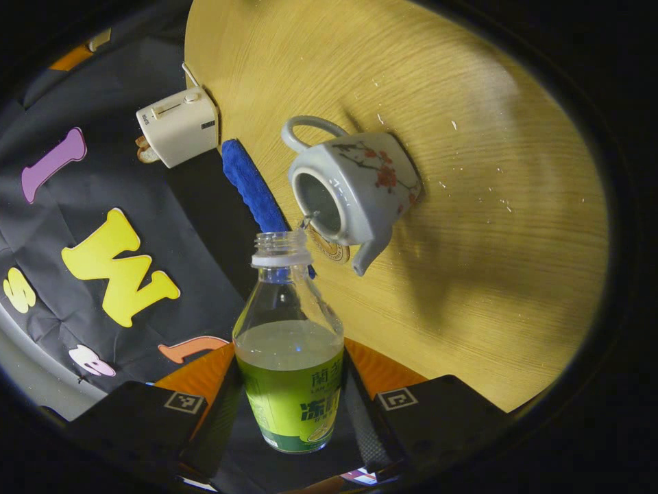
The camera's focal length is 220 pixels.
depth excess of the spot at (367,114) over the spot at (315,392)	5 centimeters.
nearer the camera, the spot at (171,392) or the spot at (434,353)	The spot at (171,392).
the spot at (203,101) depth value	27 centimeters.
